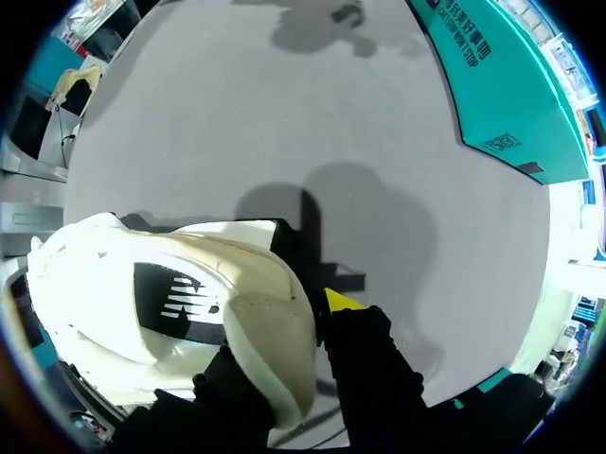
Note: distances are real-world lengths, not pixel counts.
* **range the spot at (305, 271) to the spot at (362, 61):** 8.9 in.
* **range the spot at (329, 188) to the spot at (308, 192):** 0.7 in.
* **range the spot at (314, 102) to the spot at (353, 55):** 3.5 in.
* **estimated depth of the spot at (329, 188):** 6.4 in.
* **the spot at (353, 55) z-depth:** 6.5 in.
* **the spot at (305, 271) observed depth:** 6.4 in.
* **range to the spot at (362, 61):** 6.5 in.
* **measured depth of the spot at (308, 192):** 6.4 in.
